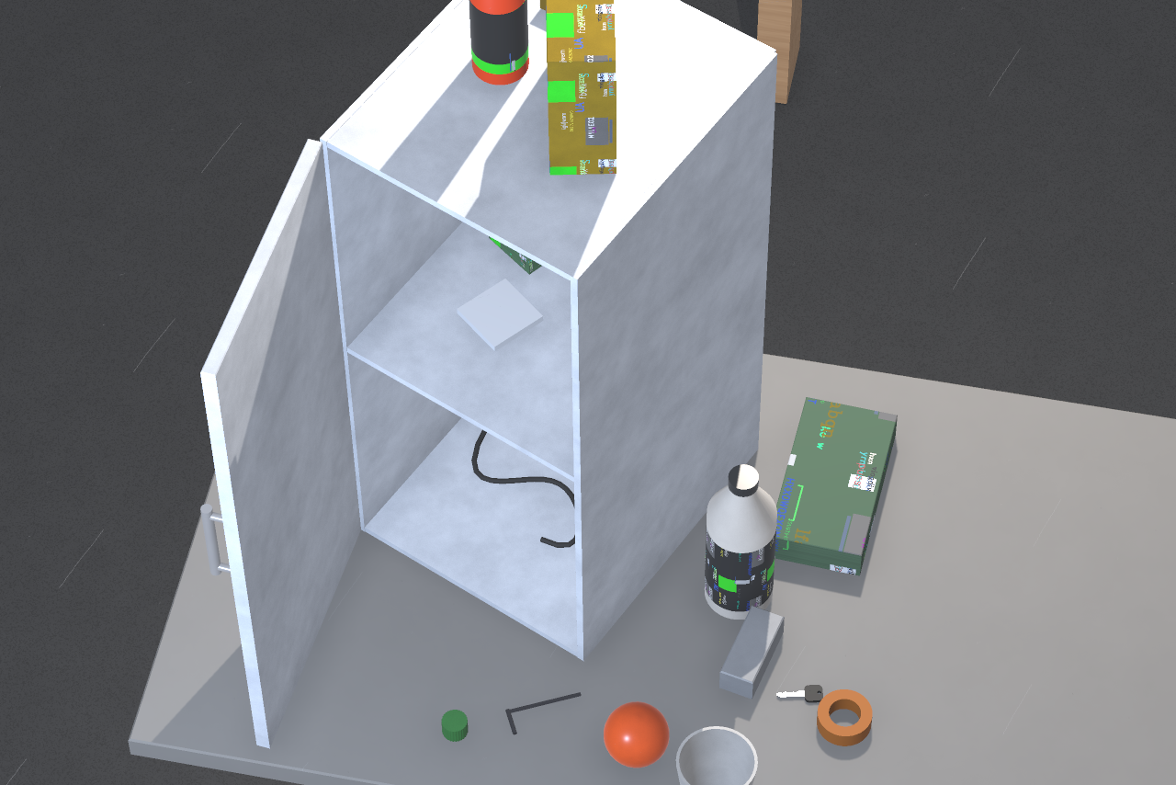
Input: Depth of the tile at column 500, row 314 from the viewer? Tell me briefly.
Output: Roughly 3.68 metres.
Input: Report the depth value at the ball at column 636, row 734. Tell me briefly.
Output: 3.71 metres or so.
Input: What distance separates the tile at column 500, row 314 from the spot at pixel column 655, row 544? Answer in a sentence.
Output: They're about 0.32 metres apart.
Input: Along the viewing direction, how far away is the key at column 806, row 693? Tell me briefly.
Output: Estimated at 3.80 metres.
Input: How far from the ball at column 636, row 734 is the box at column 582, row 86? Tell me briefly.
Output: roughly 0.73 metres
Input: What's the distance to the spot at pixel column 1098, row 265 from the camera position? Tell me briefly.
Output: About 5.11 metres.
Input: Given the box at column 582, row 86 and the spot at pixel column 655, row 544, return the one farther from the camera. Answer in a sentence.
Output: The spot at pixel column 655, row 544 sits farther back.
